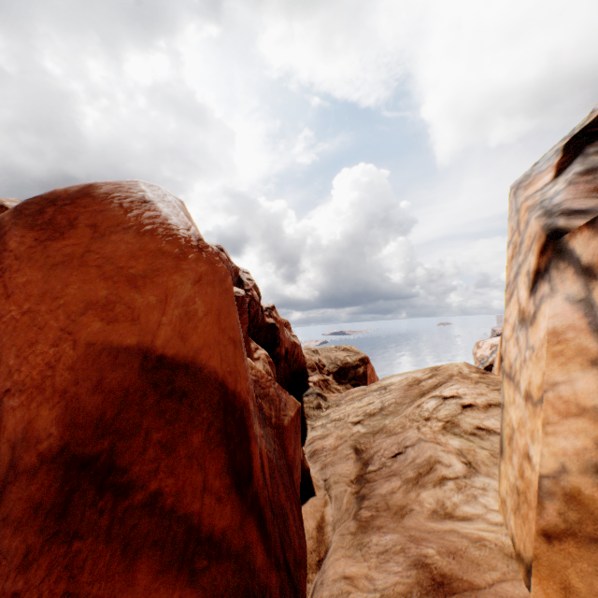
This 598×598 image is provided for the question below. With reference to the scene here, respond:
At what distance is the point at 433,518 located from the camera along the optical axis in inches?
267

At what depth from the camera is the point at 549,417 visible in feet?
14.3

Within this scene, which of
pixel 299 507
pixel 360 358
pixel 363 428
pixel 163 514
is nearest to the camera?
pixel 163 514

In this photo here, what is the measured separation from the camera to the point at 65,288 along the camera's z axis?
1.72 metres

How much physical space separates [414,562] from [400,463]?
4.15 metres

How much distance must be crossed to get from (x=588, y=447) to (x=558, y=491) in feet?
2.38

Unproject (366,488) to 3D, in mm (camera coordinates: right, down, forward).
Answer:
(2101, 5868, 9273)

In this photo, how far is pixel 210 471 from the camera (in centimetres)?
148

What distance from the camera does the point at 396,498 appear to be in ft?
25.7

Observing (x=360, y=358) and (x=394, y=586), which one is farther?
(x=360, y=358)

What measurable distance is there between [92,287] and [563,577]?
5.83 meters

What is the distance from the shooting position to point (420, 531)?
20.9 feet

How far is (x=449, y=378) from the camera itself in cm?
1426

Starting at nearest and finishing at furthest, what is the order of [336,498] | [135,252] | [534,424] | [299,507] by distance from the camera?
[135,252]
[299,507]
[534,424]
[336,498]

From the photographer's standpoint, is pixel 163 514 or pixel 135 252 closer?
pixel 163 514

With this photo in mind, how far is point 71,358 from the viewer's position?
150 cm

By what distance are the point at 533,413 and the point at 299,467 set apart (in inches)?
183

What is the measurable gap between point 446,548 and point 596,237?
595 centimetres

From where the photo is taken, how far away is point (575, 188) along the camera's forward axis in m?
6.20

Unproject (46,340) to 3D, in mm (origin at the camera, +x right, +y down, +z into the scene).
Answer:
(-1332, 219, 1575)

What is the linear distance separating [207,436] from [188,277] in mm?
942

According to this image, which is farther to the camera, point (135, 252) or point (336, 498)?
point (336, 498)

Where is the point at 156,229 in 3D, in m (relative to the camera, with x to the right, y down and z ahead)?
(-1.04, -0.51, 2.17)
